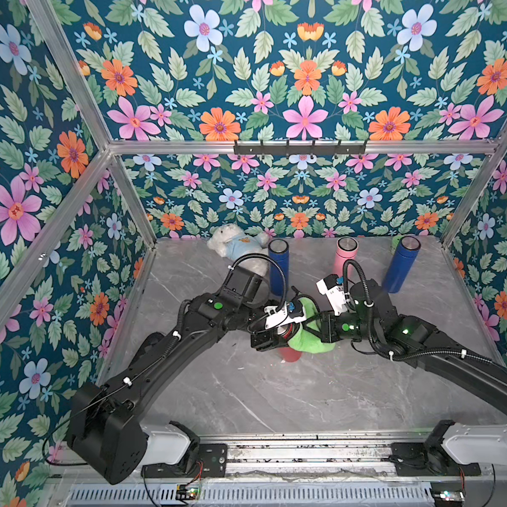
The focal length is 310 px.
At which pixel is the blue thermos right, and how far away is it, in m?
(401, 263), 0.965 m
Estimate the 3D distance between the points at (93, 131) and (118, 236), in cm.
33.3
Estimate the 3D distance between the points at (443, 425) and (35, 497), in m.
0.93
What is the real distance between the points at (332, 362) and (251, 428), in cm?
28.7
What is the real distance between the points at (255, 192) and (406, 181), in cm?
52.5
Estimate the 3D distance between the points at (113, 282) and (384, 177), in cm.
97.9
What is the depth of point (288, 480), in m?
0.73
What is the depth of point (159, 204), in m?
1.14
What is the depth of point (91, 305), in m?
0.91
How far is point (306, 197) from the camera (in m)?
1.12
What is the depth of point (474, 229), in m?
1.10
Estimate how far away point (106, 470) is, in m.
0.41
